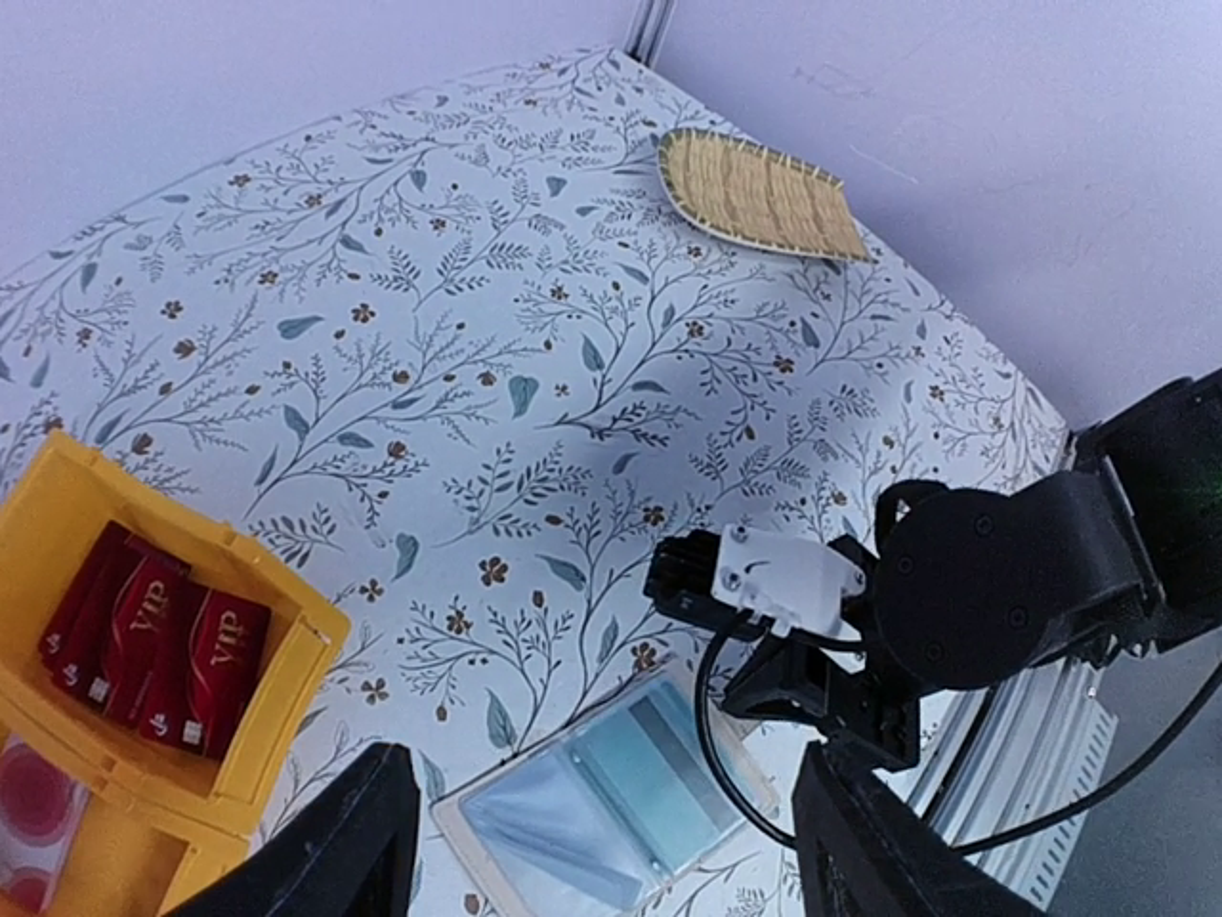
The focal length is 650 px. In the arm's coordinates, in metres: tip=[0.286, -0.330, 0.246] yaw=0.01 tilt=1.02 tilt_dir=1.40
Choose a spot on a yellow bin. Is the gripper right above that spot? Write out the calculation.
Yellow bin: at (172, 820)
Spot straight below the gripper: (479, 796)
Offset right in the picture ≈ -0.133 m
Offset up in the picture ≈ -0.031 m
Picture right, in the arm's axes = (cos(yaw), sin(yaw)) = (cos(0.01), sin(0.01)) = (1.000, 0.010)
Picture up, in the arm's axes = (-sin(yaw), cos(yaw)) = (-0.010, 1.000)
Move = offset right * picture right + offset up * picture up = -0.133 * (1.000, 0.010) + (-0.031) * (-0.010, 1.000) = (-0.133, -0.032) m
Goal = tip + move = (0.286, -0.330) + (-0.133, -0.032) = (0.153, -0.362) m
Distance to move = sqrt((-0.133)^2 + (-0.032)^2) = 0.137 m
Lined up (within 0.02 m)? 0.137 >= 0.02, so no
